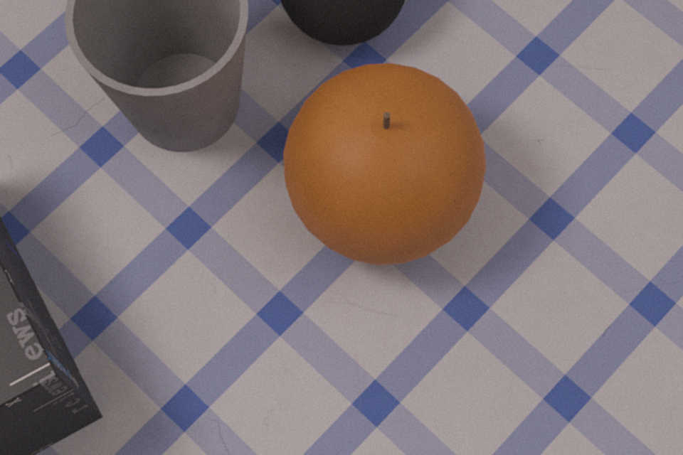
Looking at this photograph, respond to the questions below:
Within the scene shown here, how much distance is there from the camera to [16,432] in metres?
0.448

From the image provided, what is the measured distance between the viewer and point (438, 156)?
45.2cm

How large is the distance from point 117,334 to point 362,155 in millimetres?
134

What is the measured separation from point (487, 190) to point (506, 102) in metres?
0.043

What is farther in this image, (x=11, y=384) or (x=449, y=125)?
(x=449, y=125)

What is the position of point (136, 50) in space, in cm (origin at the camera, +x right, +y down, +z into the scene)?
(-8.8, -7.6, 52.4)

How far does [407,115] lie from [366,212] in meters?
0.039

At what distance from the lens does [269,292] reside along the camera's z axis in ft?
1.666

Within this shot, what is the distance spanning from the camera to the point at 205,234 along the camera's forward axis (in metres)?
0.517

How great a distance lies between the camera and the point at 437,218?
459 mm

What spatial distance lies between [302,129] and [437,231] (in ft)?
0.213

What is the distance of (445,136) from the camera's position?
45.5cm

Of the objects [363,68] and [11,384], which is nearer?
[11,384]

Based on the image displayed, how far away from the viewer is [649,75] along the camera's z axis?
1.768ft

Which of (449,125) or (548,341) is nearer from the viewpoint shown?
(449,125)

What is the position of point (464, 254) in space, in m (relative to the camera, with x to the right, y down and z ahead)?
(0.052, 0.012, 0.512)

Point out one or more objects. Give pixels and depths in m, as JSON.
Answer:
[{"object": "cup", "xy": [165, 60], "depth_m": 0.540}]

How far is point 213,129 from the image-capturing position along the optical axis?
512 mm
